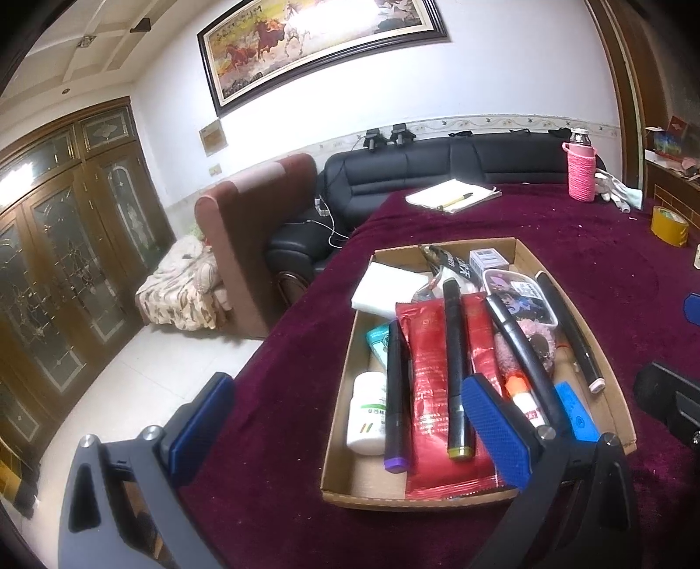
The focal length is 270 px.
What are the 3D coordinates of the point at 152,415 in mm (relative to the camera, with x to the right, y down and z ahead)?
(-1209, 740, 1198)

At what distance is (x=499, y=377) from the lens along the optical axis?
14.9 cm

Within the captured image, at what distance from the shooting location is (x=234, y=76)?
1.520 m

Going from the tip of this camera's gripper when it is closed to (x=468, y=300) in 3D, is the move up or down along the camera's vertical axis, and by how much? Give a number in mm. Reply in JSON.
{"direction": "up", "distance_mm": 30}

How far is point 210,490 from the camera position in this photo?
0.155 meters

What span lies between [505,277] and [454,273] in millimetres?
60

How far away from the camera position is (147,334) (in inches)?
82.27

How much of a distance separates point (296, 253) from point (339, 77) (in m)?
1.298

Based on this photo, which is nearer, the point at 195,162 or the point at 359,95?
the point at 359,95

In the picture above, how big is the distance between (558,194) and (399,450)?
2.369 feet

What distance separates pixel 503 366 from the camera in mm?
169

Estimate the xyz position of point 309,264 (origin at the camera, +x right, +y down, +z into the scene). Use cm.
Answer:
(-20.1, -15.5, 134.1)

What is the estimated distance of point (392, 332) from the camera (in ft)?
0.763

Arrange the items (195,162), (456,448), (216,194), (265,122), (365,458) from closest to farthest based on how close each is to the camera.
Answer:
(456,448) → (365,458) → (216,194) → (265,122) → (195,162)

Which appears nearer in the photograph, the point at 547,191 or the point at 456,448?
the point at 456,448

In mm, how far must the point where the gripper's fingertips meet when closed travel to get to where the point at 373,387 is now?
68

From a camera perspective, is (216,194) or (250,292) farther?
(250,292)

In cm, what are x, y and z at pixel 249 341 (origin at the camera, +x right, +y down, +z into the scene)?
(-63.6, 29.3, 160.9)

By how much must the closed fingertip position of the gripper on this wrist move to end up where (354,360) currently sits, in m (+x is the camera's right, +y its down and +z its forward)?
(0.005, 0.021, 0.091)

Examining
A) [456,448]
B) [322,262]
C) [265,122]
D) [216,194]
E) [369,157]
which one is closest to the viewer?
[456,448]

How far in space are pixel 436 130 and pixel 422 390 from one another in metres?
1.779

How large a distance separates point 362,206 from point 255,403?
1471 millimetres

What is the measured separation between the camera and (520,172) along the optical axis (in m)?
1.200

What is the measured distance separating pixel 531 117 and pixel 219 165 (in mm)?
2567

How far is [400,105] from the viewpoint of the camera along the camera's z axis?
1422 mm

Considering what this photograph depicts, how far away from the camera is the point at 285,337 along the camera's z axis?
0.998ft

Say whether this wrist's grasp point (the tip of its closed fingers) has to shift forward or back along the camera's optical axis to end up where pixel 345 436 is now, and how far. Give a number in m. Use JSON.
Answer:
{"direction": "forward", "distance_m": 0.038}
